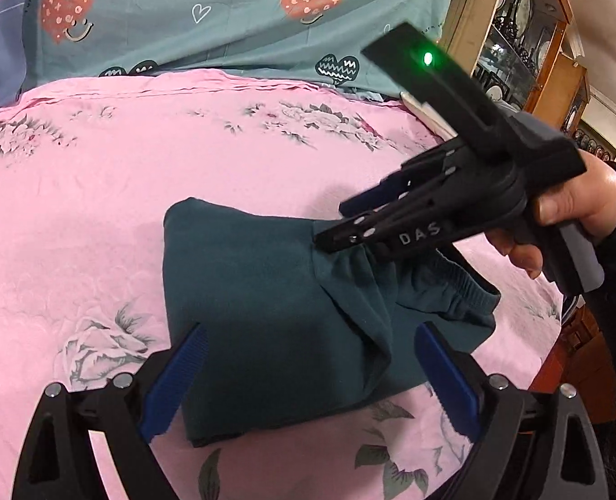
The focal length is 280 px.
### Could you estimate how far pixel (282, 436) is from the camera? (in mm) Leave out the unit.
134

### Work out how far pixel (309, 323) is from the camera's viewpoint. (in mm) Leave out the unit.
170

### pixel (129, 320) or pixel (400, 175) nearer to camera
pixel (129, 320)

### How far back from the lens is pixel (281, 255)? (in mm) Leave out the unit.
203

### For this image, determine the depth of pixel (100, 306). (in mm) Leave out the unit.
162

